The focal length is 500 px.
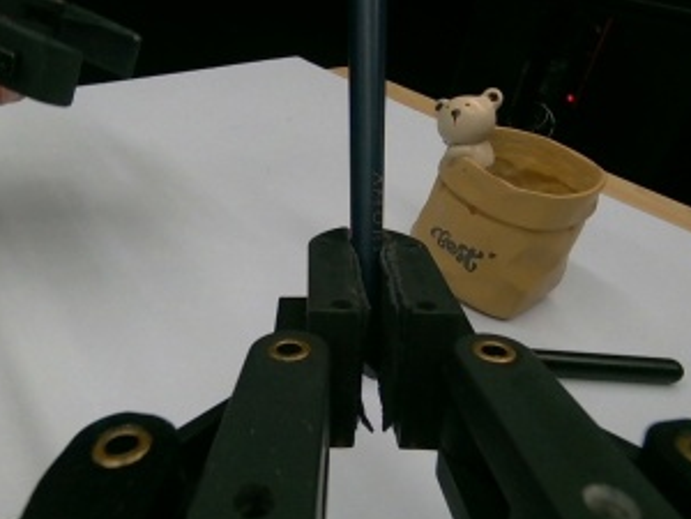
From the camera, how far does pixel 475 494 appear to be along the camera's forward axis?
0.07 meters

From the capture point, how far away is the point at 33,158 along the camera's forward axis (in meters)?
0.35

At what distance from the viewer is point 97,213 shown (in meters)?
0.31

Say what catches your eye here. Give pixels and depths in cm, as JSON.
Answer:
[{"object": "handle", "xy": [365, 116], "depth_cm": 8.2}]

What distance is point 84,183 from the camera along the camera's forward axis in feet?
1.09

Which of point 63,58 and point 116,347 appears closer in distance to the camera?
point 63,58

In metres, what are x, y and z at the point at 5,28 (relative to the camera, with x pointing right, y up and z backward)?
(-0.123, 0.083, -0.172)

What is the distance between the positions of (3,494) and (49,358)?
6.2cm

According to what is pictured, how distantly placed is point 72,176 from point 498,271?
28.7cm

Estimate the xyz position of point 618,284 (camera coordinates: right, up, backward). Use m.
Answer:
(0.165, -0.015, -0.311)

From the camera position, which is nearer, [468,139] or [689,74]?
[468,139]

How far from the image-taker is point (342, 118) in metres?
0.48

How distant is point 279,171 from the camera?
37.8 centimetres

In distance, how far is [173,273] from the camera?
269mm

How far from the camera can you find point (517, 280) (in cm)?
25.2

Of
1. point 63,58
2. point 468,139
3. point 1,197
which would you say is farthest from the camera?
point 1,197

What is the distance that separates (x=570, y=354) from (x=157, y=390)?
18.7cm

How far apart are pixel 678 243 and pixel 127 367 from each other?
0.36m
